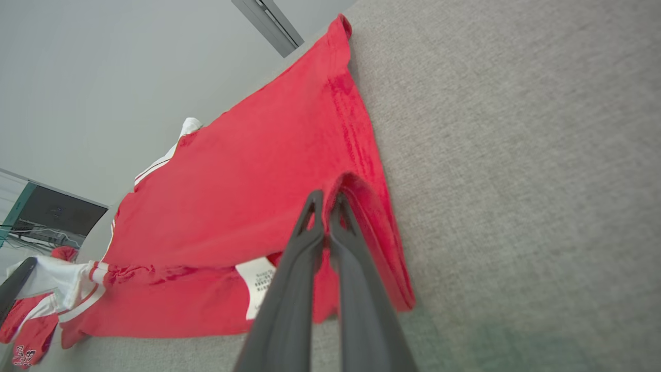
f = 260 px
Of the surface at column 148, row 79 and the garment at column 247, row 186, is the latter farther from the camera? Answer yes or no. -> No
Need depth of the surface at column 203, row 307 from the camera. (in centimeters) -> 17.5 centimeters
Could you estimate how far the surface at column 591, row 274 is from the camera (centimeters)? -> 8.1 centimeters
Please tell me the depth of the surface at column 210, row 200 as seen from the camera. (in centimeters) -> 23.0 centimeters
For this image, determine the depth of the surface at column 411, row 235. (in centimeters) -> 11.9 centimeters
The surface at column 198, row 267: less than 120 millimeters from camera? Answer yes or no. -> No
